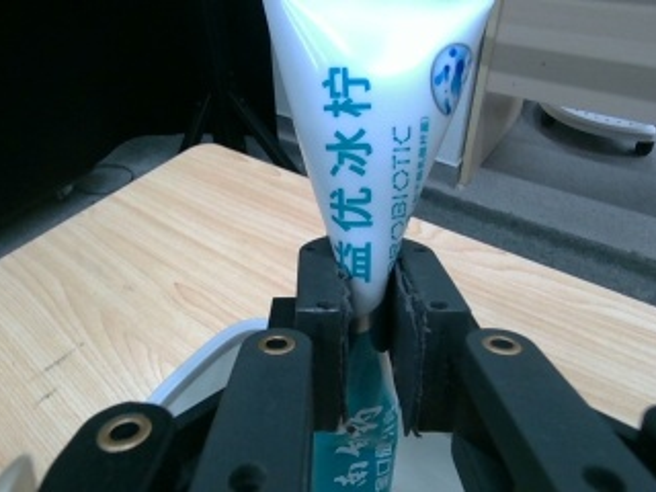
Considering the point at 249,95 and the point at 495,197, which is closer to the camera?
the point at 495,197

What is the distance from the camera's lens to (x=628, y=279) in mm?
1150

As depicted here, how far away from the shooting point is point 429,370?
7.7 cm

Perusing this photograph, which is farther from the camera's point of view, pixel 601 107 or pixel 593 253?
pixel 593 253

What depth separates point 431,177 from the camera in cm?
150.7

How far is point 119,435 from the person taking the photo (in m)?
0.057

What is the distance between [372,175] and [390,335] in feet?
0.118

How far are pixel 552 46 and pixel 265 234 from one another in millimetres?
1056

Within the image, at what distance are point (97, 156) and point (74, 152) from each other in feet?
0.262

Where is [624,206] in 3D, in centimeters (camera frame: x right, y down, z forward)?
(90.1, -12.2, 135.7)

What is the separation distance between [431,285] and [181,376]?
0.412 feet

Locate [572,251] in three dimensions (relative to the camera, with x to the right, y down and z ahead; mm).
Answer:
(678, 14, 1236)

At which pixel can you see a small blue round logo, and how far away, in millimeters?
(452, 72), 70 millimeters

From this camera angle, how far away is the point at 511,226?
132.5 centimetres

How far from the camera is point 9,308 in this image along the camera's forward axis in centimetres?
35.4

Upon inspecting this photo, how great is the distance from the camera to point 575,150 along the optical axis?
159.9cm

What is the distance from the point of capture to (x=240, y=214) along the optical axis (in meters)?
0.434

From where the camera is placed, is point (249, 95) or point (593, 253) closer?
point (593, 253)
